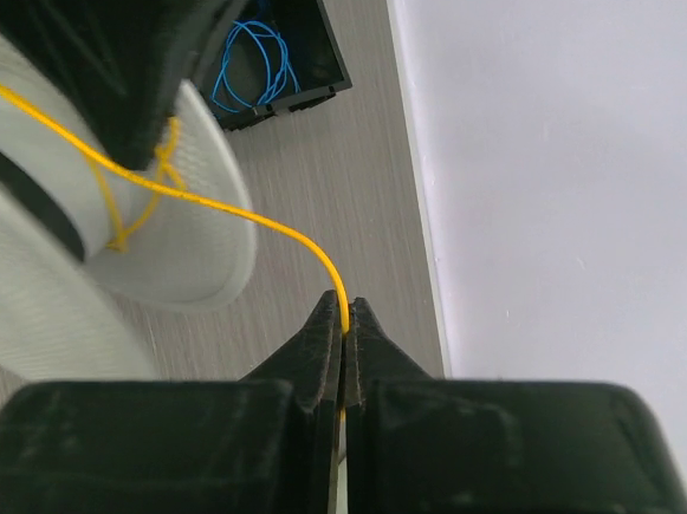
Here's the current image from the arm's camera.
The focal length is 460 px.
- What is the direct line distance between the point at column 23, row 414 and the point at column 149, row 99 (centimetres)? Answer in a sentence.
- The estimated distance from the point at column 149, row 99 to the point at column 23, row 414 is 12.0cm.
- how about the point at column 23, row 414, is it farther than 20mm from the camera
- Yes.
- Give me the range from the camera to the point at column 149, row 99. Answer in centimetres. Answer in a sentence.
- The distance from the camera to the point at column 149, row 99 is 13.4cm.
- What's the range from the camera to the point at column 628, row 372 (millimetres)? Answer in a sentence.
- The z-distance from the camera to the point at column 628, row 372 is 563mm.
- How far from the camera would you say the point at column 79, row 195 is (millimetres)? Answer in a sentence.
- The point at column 79, row 195 is at a depth of 169mm.
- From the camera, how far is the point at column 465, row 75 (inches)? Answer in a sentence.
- The point at column 465, row 75 is at a depth of 25.7in.
